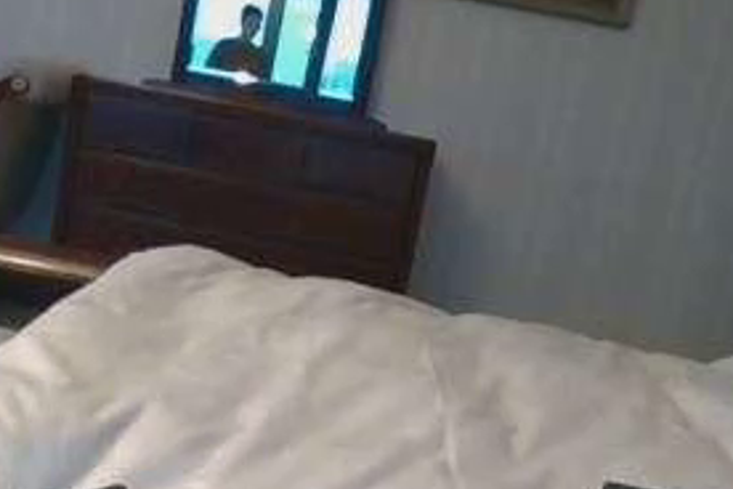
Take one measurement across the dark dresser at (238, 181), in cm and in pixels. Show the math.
Actual size ≈ 113.8 cm
Edges: (64, 159), (420, 205)
Size in pixels = √((420 - 64)² + (205 - 159)²) = 359 px
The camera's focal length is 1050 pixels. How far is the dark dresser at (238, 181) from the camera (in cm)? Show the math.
Depth = focal length × actual size / size in pixels = 1050 × 113.8 / 359 = 332.8 cm
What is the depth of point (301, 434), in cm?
98.8
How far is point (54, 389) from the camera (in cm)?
92.1
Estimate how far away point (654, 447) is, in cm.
118.6
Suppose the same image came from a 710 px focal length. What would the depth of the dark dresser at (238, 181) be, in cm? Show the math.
Depth = focal length × actual size / size in pixels = 710 × 113.8 / 359 = 225.1 cm
